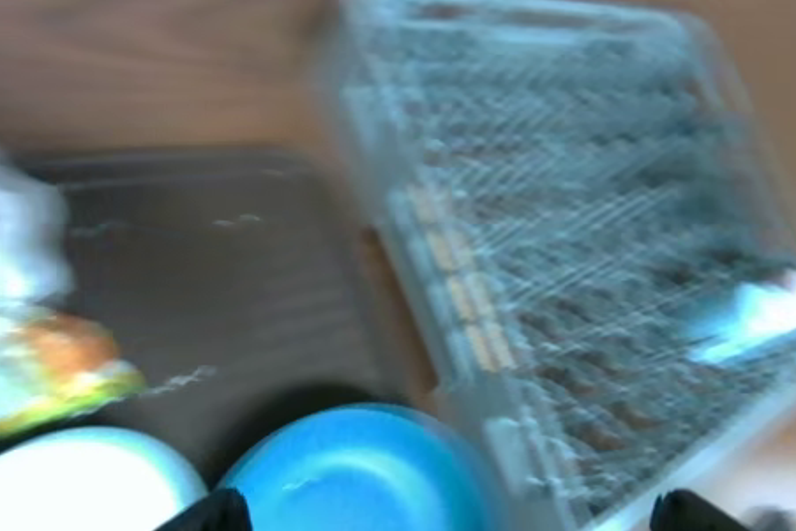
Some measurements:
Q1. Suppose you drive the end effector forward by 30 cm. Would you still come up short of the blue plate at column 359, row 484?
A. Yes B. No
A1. B

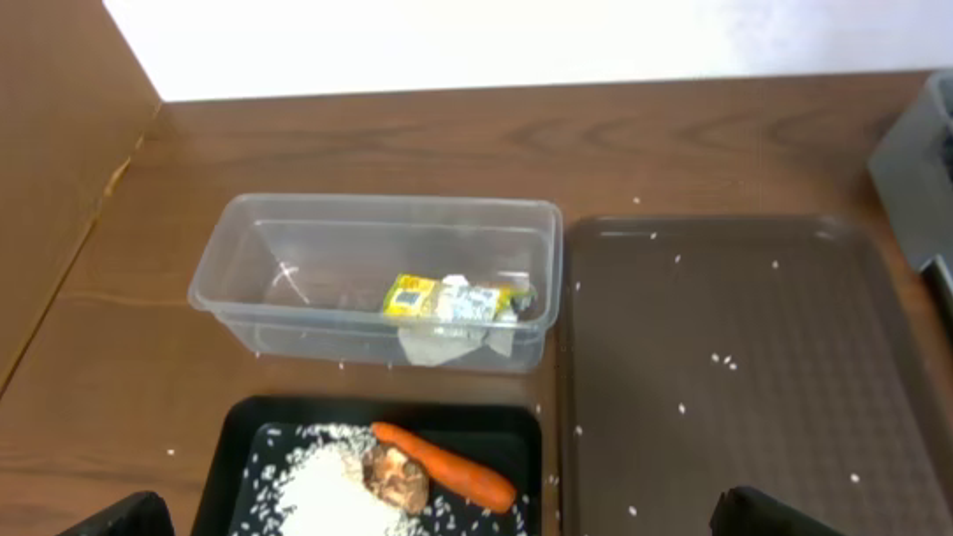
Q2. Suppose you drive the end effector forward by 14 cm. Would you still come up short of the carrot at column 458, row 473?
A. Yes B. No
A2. A

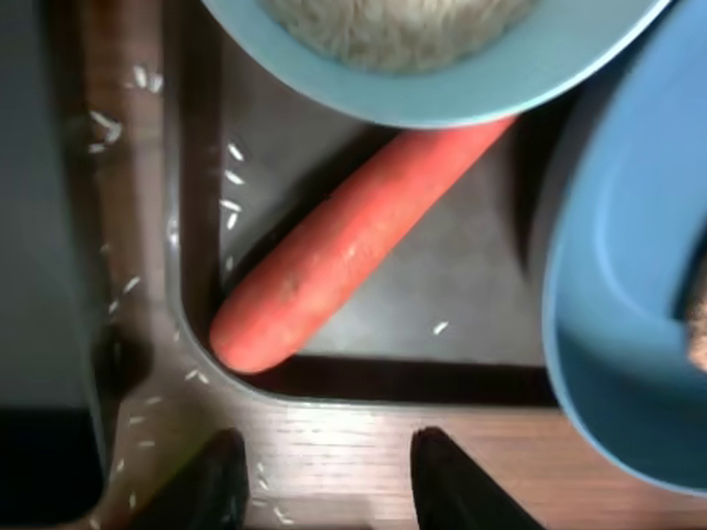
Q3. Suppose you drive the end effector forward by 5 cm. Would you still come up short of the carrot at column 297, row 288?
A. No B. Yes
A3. B

